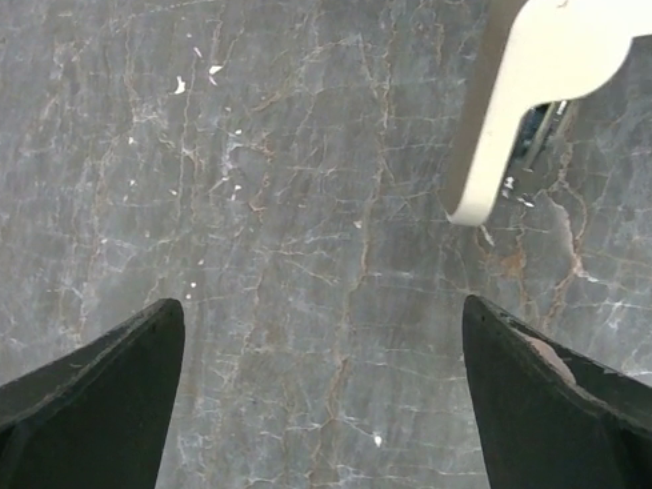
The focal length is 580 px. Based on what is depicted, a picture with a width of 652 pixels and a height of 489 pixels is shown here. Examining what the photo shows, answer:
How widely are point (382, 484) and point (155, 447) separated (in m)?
0.18

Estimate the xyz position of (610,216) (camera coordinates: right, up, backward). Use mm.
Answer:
(122, 12, -246)

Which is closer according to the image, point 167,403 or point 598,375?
point 598,375

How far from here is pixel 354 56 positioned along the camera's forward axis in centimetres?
29.8

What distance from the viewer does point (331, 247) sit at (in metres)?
0.30

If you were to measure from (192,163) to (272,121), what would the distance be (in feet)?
0.18

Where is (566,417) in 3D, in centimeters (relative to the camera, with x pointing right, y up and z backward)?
(3.5, -2.5, -8.5)

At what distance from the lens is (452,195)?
6.00 inches

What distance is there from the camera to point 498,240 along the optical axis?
264 millimetres

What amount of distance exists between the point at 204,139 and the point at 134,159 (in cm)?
5.2

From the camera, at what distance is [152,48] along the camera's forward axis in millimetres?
350

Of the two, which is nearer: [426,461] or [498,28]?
[498,28]

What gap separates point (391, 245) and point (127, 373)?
0.627 ft

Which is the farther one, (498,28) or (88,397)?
(498,28)

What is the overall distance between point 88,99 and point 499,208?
0.27m

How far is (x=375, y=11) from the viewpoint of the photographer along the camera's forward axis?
0.29 metres

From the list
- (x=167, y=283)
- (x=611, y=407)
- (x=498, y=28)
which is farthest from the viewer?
(x=167, y=283)

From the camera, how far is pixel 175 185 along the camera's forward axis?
0.34 metres

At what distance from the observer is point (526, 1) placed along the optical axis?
0.380ft

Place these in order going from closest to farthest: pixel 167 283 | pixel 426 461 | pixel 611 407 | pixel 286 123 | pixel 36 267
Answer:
pixel 611 407 → pixel 426 461 → pixel 286 123 → pixel 167 283 → pixel 36 267

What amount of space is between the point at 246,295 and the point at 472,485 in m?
0.15

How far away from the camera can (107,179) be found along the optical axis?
14.06 inches

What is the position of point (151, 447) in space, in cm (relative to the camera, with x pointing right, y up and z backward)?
(-3.7, -4.3, -12.2)
